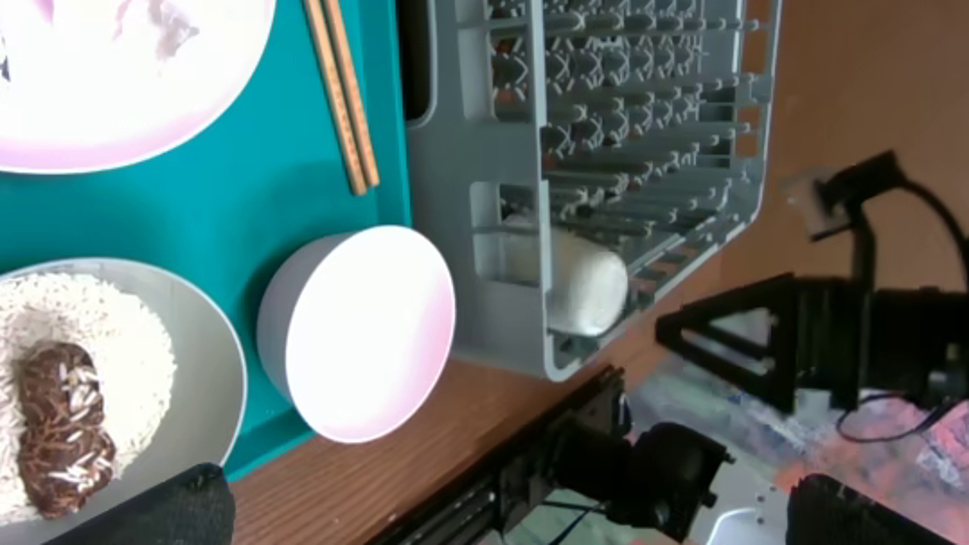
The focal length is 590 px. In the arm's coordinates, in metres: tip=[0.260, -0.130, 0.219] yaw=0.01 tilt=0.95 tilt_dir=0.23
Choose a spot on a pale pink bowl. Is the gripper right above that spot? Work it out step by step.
Pale pink bowl: at (356, 312)
Where the gripper would land: (47, 281)
Error right in the image ≈ 0.149 m
Error up in the image ≈ -0.050 m
Image right, in the arm's axes = (cos(yaw), sin(yaw)) = (cos(0.01), sin(0.01)) = (1.000, 0.010)
Image up, in the arm's axes = (-sin(yaw), cos(yaw)) = (-0.010, 1.000)
Move = error right × image right + error up × image up = 0.149 × (1.000, 0.010) + (-0.050) × (-0.010, 1.000) = (0.149, -0.049) m
New position = tip + move = (0.260, -0.130) + (0.149, -0.049) = (0.409, -0.179) m
Distance to move = √(0.149² + (-0.049)²) = 0.157 m
Lined up (within 0.02 m)? 0.157 ≥ 0.02, so no
